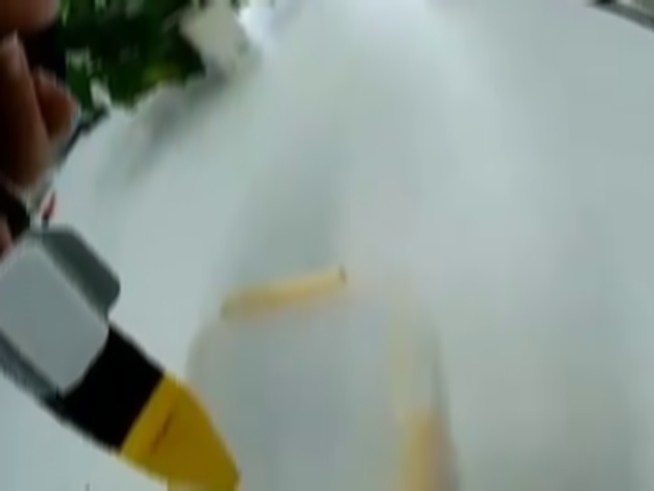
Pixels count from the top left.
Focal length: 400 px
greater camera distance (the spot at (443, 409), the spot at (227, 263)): The spot at (227, 263)
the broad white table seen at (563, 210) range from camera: 8.0 in
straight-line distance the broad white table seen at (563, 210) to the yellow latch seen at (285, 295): 7.2 in
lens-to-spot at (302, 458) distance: 7.8 in
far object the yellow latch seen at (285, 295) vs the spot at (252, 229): The spot at (252, 229)
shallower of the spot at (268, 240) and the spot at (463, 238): The spot at (463, 238)
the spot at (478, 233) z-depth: 8.7 in
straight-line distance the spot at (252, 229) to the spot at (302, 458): 7.2 in
